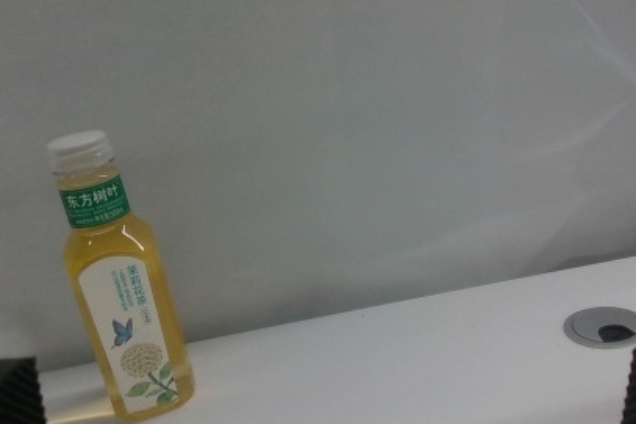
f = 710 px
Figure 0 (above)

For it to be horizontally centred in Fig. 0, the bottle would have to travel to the right.
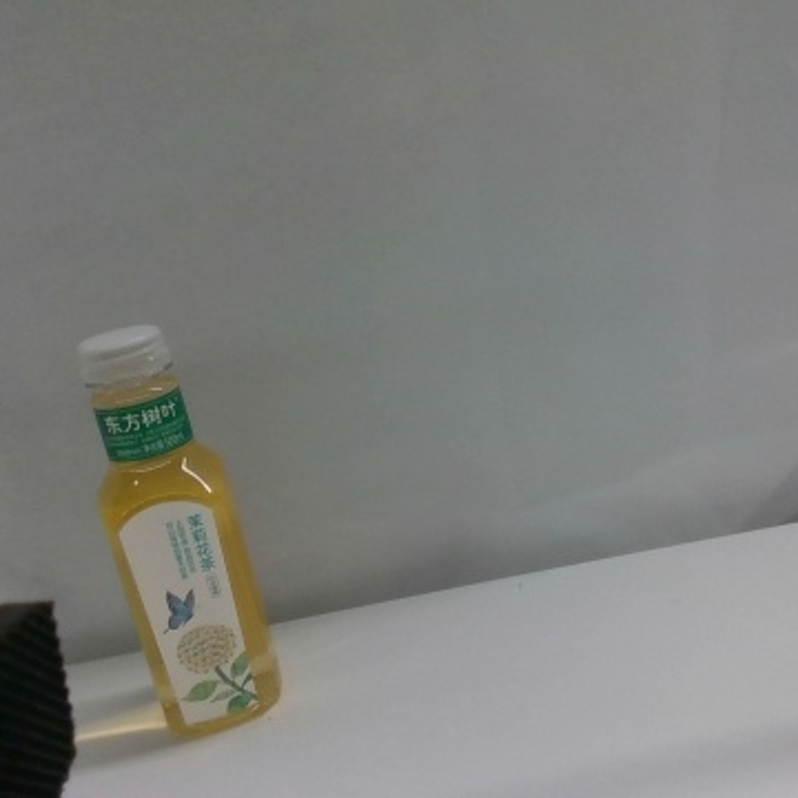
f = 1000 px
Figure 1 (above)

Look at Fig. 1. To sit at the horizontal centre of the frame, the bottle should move right.
